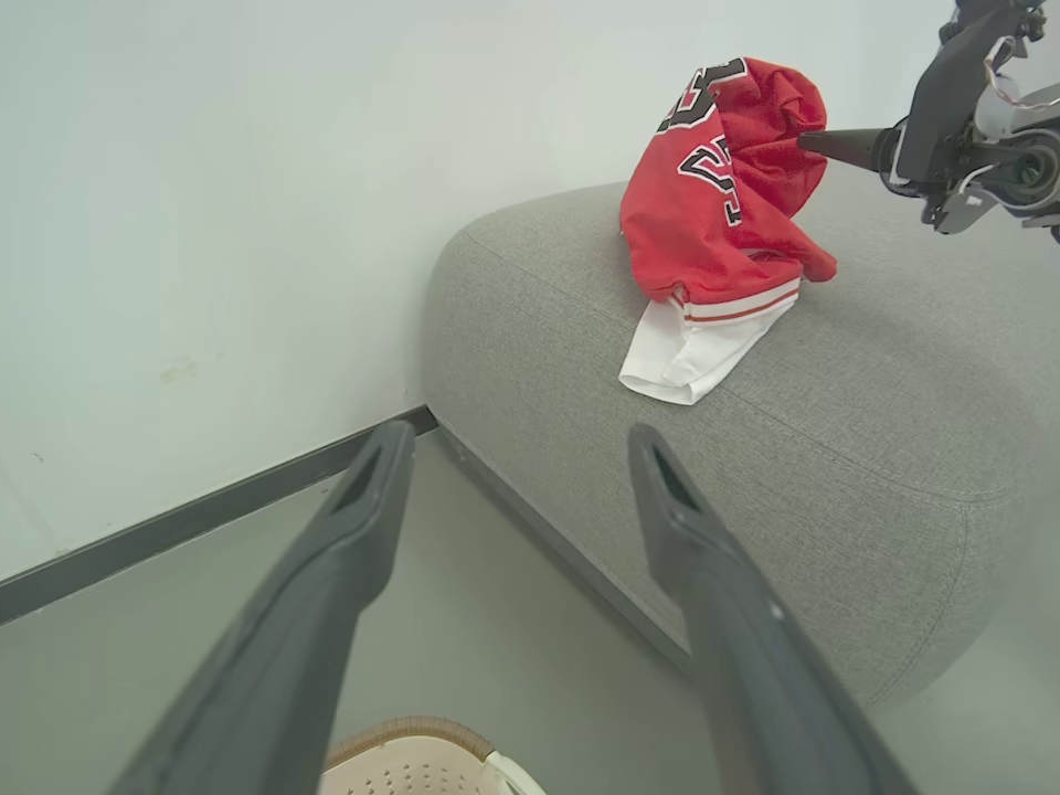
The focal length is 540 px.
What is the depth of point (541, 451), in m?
0.51
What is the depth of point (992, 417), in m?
0.35
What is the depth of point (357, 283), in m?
0.60
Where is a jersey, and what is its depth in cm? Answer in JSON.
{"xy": [712, 199], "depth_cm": 36.8}
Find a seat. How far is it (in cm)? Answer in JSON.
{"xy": [910, 363], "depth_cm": 38.8}
